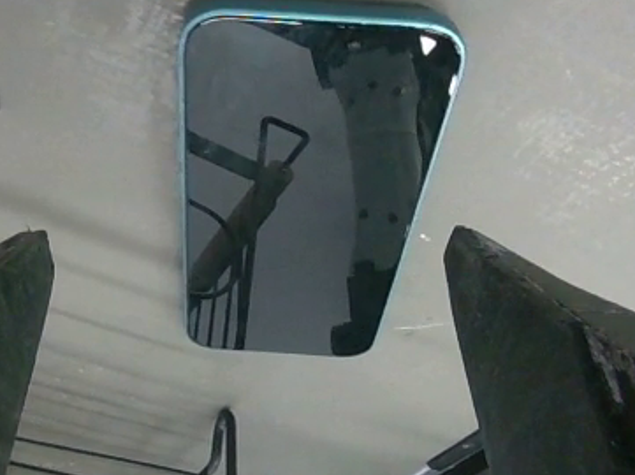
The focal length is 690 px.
Identify whether the phone at 315,102 is left or right of the gripper in the image. Should be right.
how far in front of the tool tip is the phone at 315,102, along the approach
I need it in m. Around 0.048 metres to go.
